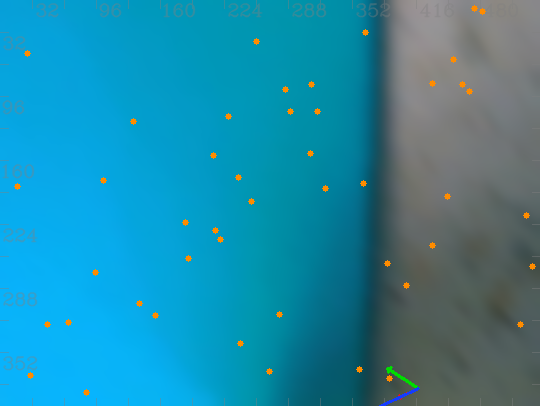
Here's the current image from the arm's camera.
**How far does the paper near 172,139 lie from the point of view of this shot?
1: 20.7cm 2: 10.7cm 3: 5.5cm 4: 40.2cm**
2

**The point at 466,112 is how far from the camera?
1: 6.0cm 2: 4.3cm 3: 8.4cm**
3

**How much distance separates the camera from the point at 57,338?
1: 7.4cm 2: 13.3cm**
2

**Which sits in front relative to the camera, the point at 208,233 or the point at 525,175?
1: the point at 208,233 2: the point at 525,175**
2

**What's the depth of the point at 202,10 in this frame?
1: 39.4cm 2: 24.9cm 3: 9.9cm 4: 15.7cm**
3

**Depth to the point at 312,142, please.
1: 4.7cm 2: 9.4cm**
2

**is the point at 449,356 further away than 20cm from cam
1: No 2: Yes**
1

